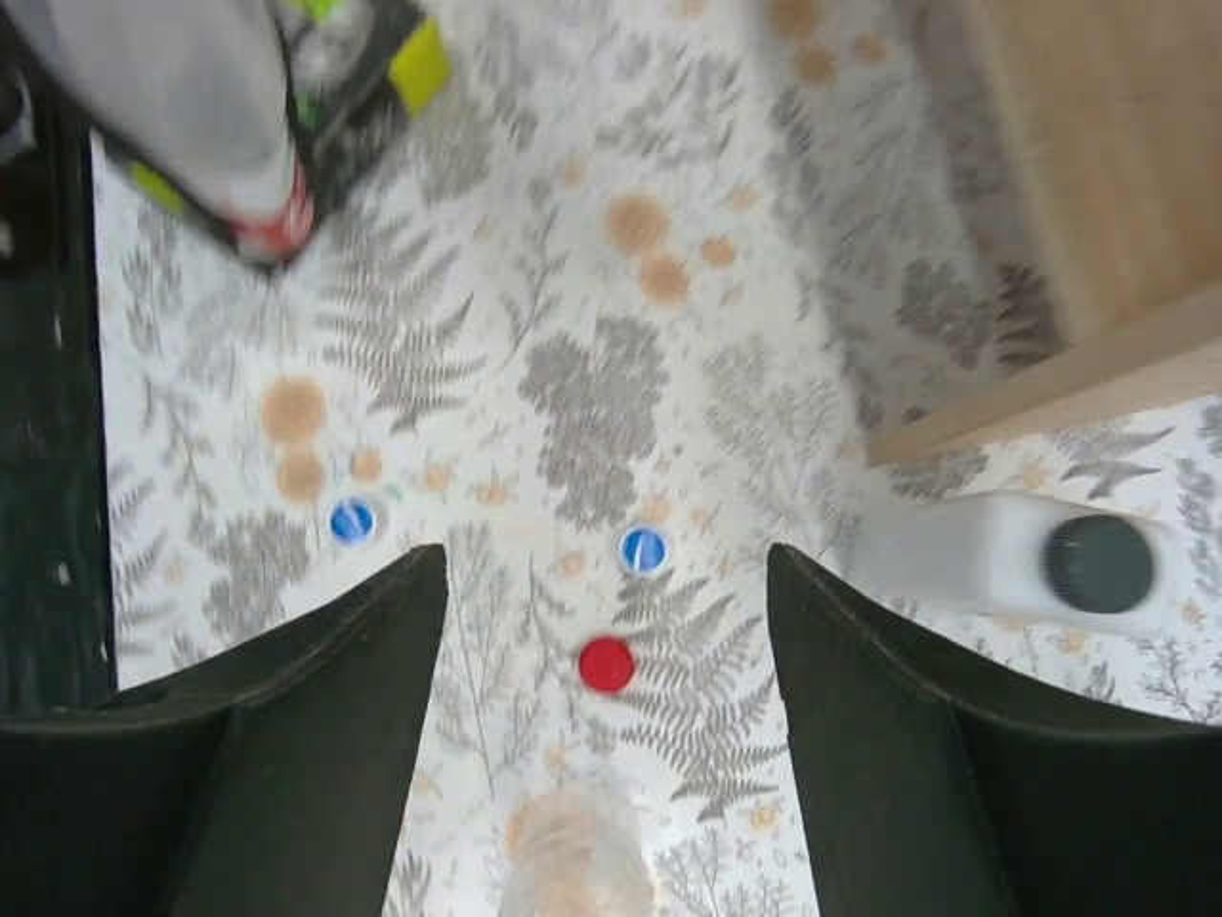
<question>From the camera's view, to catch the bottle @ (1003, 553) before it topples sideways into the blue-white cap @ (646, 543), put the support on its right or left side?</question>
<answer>left</answer>
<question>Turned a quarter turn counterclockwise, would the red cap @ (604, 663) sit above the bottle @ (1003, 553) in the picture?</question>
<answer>no</answer>
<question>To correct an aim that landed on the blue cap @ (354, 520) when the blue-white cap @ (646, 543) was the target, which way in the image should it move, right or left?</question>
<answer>right</answer>
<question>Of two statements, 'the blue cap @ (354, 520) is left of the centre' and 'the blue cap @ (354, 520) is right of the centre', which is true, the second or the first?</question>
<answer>the first</answer>
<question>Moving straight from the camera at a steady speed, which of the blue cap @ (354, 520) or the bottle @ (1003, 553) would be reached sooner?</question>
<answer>the bottle</answer>
